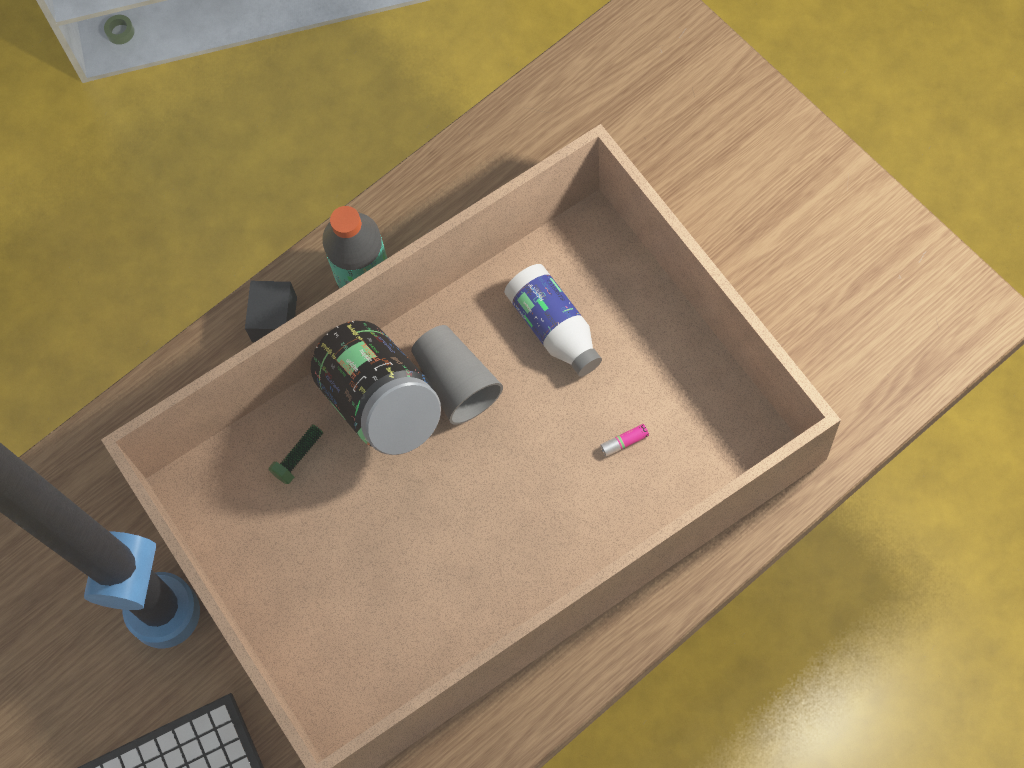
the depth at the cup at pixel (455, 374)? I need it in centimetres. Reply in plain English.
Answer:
Depth: 175 cm.
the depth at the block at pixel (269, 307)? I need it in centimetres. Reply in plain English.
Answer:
Depth: 182 cm.
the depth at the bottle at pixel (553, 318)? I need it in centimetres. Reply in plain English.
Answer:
Depth: 178 cm.
